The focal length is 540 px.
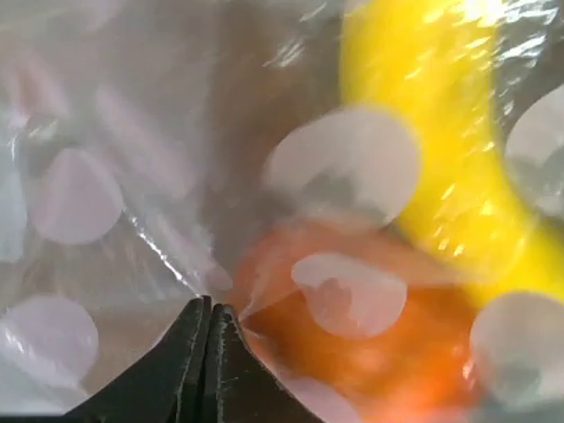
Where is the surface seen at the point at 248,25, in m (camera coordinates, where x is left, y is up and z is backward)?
(0.010, 0.055, -0.161)

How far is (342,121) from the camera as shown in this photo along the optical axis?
0.530ft

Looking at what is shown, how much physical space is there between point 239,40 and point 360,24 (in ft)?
0.119

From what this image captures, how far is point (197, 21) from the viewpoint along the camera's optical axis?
0.162 m

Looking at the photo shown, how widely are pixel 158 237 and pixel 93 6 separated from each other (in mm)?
80

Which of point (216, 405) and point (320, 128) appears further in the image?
point (320, 128)

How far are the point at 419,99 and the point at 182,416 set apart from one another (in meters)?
0.117

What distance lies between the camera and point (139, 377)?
0.287 ft

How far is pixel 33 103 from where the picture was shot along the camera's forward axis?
178mm

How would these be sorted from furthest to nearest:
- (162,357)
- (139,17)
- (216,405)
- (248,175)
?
1. (248,175)
2. (139,17)
3. (162,357)
4. (216,405)

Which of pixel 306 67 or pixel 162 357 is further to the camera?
pixel 306 67

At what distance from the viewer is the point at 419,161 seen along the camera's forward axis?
0.161 m

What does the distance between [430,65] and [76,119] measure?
114 millimetres

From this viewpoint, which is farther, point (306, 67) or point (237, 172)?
point (237, 172)

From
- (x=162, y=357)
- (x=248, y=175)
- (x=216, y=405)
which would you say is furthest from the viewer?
(x=248, y=175)

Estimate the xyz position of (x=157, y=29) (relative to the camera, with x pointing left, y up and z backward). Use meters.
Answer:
(0.038, 0.056, -0.164)

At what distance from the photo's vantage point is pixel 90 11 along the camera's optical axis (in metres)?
0.162

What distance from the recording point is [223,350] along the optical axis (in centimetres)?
10.3

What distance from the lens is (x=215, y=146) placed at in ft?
0.605

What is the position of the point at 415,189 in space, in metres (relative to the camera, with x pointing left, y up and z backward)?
(-0.039, 0.007, -0.164)

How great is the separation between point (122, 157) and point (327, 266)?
8.2cm

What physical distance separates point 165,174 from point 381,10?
8.9cm

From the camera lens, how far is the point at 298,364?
0.169 m
